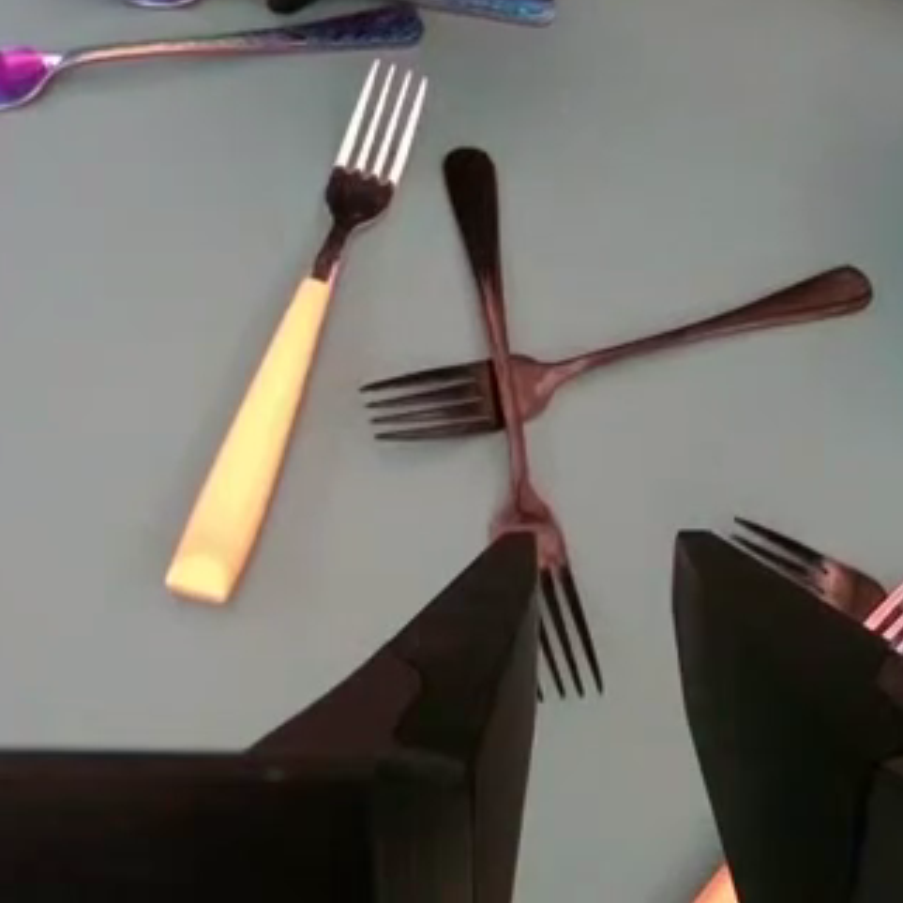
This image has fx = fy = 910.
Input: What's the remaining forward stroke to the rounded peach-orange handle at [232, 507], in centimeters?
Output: 14.7cm
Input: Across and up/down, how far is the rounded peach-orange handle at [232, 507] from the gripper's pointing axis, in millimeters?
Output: left 95mm, then down 64mm
